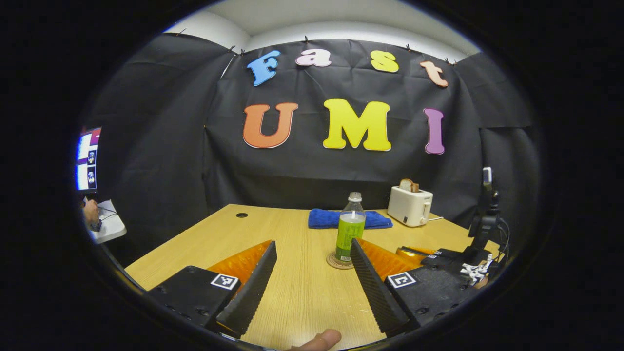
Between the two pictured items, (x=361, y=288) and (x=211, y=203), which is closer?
(x=361, y=288)

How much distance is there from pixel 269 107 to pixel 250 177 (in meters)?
0.429

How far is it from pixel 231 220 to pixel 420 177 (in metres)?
0.952

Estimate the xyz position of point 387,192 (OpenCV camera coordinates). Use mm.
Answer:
(380, 73, 712)

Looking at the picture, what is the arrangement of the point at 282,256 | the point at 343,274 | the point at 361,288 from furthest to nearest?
the point at 282,256 → the point at 343,274 → the point at 361,288

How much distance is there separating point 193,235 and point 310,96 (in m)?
0.862

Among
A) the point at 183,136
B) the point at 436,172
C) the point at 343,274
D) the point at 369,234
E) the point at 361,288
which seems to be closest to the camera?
the point at 361,288

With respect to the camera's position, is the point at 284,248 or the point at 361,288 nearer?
the point at 361,288

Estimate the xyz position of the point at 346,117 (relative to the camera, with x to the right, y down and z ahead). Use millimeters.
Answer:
(172, -338, 685)

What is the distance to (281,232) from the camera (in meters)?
0.494

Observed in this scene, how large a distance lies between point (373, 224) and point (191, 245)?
2.009 feet

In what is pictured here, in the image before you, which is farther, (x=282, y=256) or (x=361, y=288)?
(x=282, y=256)

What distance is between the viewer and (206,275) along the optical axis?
62mm

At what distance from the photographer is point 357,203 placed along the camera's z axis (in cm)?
31.3

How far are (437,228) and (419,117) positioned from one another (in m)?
0.654

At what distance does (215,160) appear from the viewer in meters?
0.744

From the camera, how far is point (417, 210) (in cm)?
49.0

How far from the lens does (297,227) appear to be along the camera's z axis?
53.8cm

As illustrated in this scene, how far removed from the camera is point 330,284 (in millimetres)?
246

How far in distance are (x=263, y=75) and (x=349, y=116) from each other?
1.975 feet

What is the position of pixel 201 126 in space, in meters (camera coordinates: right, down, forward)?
(-0.618, -0.334, 0.670)

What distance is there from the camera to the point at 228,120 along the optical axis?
0.723 m

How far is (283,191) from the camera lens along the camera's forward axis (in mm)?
744
